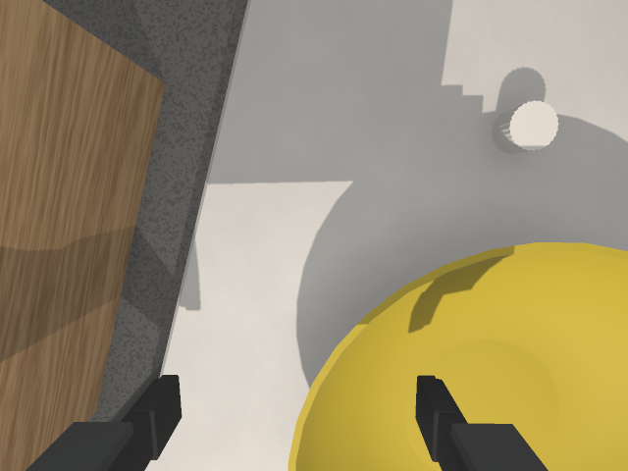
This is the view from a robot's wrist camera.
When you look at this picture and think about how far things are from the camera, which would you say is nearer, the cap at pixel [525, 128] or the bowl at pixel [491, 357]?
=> The cap, by the look of it.
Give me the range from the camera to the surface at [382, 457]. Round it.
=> Close to 19 centimetres.
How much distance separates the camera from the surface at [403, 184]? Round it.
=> The surface at [403, 184] sits about 17 centimetres away.
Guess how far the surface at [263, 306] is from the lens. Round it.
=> About 18 centimetres.
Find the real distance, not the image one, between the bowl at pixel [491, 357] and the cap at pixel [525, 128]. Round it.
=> Best guess: 11 centimetres.
